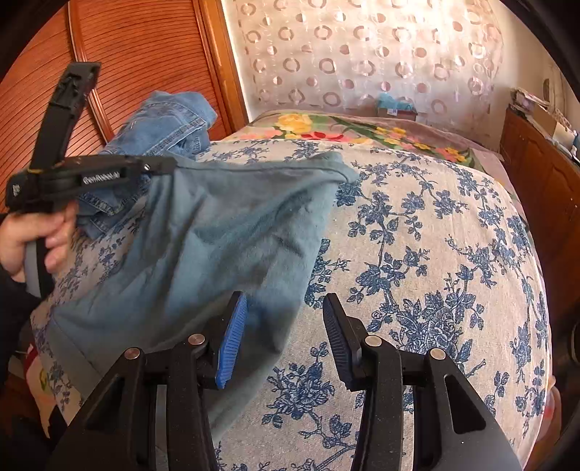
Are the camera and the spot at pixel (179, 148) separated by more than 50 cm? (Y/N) N
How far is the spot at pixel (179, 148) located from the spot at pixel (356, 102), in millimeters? The Euclidean distance from the spot at pixel (179, 148) to the spot at pixel (356, 102) measures 1847 mm.
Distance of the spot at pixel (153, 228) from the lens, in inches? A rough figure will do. From where the picture was taken, the spot at pixel (153, 228) is about 8 in away.
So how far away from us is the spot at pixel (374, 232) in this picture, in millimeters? From where the picture was taken, the spot at pixel (374, 232) is about 180 mm away.
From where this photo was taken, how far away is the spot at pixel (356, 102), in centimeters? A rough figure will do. From the lens, the spot at pixel (356, 102) is about 159 cm away.
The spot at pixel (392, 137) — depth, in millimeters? The spot at pixel (392, 137) appears at a camera distance of 899 mm.
